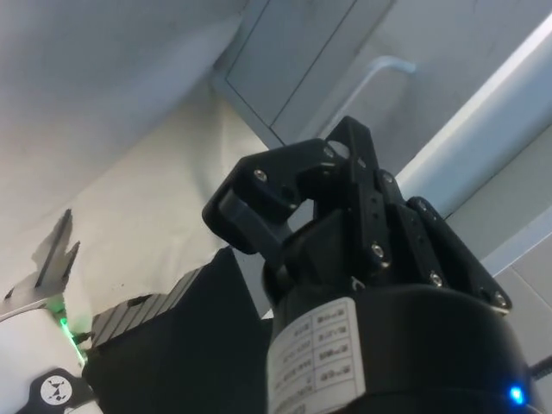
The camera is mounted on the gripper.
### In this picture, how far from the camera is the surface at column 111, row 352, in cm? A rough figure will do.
Approximately 111cm

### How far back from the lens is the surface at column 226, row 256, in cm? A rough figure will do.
Approximately 117cm

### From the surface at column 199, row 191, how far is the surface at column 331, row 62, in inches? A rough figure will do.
Approximately 14in

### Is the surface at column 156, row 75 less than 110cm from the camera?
Yes

